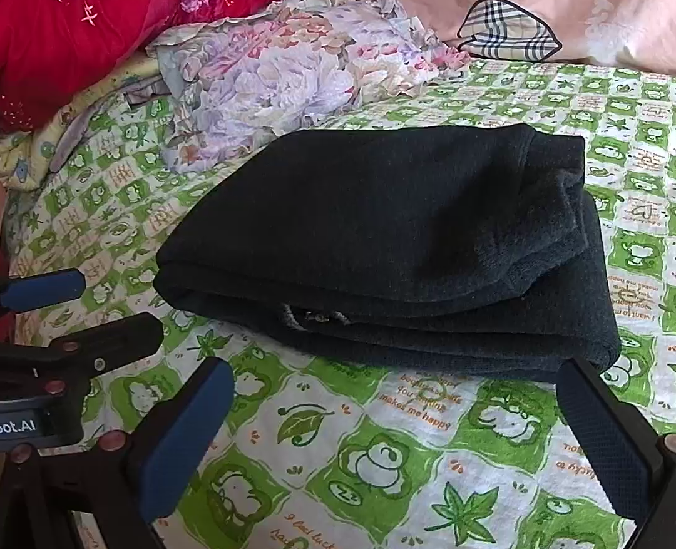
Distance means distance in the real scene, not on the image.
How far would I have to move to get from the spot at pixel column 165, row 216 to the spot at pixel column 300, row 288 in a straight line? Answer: Estimated: 10.5 inches.
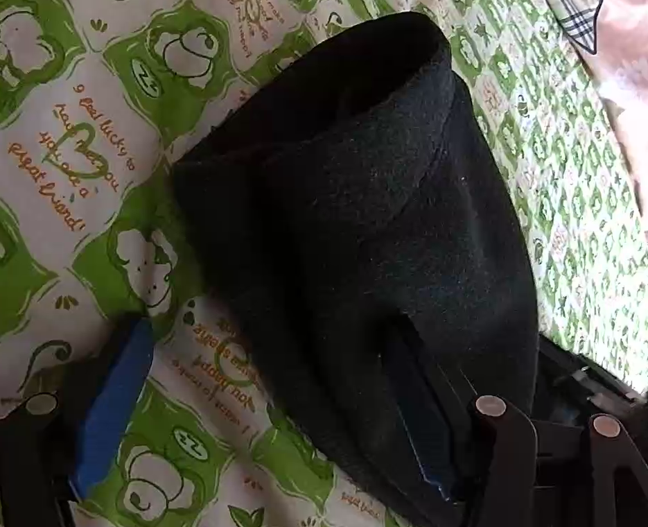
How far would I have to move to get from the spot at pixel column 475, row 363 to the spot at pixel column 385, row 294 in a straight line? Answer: Estimated: 2.3 inches.
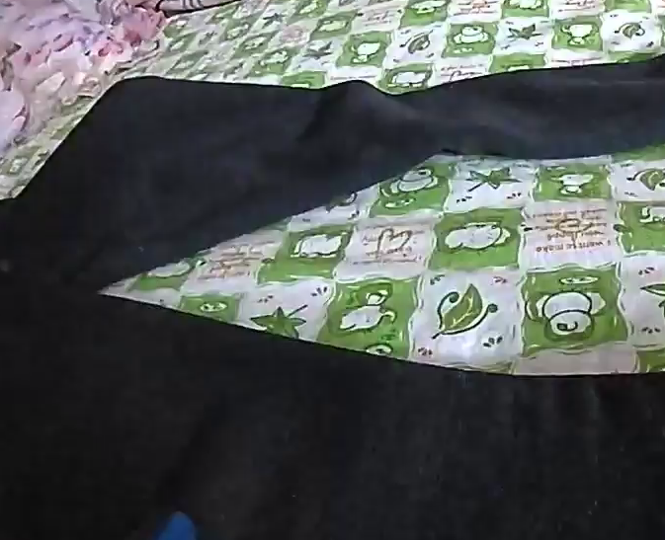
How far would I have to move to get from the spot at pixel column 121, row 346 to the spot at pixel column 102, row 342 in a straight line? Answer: Estimated: 0.5 inches.
